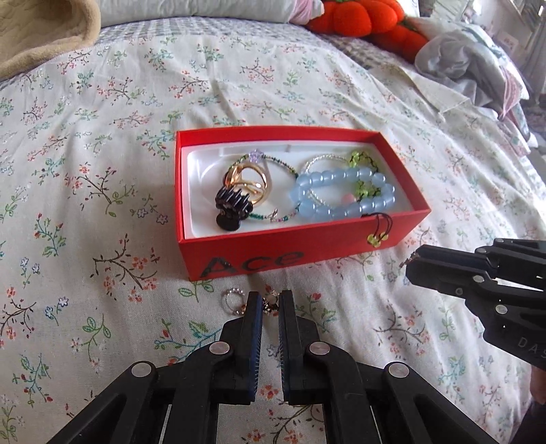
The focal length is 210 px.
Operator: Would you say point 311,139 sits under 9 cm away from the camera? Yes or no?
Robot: No
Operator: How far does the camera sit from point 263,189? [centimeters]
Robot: Somewhere near 15.8 cm.
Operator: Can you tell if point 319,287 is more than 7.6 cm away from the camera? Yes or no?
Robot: Yes
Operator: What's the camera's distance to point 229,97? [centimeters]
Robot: About 29.2 cm from the camera.
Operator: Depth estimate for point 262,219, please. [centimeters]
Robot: 15.7 cm from the camera.
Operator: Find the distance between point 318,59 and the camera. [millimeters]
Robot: Maybe 382 mm.
